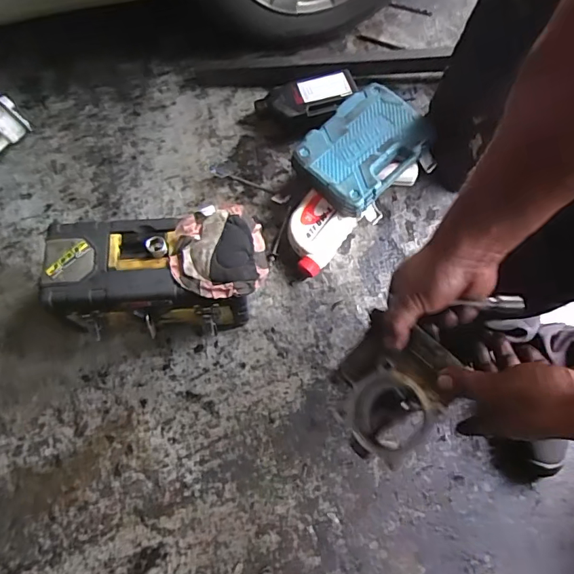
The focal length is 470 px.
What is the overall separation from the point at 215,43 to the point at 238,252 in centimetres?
62.0

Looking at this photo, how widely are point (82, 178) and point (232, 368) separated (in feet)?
1.821

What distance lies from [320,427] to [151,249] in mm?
463

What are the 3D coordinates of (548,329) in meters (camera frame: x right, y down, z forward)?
(0.468, 0.076, 0.836)

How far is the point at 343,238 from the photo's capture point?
3.322 feet

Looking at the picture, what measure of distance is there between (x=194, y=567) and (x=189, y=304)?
46.4 cm

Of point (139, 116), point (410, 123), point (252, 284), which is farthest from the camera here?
point (139, 116)

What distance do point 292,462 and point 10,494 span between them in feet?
1.688

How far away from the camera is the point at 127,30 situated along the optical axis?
41.25 inches

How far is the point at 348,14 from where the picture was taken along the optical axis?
116.2 centimetres

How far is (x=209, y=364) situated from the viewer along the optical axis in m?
0.940

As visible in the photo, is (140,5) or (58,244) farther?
(140,5)

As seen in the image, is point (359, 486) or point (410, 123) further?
point (410, 123)

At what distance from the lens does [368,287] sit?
100.4 centimetres

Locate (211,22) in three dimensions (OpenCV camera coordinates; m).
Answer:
(-0.175, -0.612, 1.079)

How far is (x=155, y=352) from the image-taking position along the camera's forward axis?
0.943 m

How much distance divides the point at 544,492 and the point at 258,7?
46.83 inches

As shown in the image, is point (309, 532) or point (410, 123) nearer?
point (309, 532)

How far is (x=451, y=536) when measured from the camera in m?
0.849

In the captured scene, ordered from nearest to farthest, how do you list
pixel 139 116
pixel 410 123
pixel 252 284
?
1. pixel 252 284
2. pixel 410 123
3. pixel 139 116

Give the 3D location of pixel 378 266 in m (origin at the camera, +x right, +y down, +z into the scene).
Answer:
(0.199, -0.044, 1.019)

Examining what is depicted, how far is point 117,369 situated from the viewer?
92.9 centimetres

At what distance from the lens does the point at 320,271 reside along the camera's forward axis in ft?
3.230
